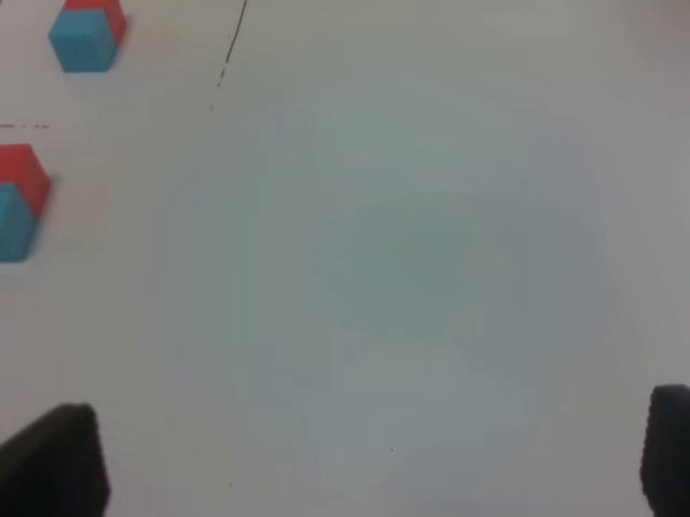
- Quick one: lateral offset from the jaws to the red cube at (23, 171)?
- 8.4 inches to the left.
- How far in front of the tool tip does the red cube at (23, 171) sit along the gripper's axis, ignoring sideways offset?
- 13.6 inches more.
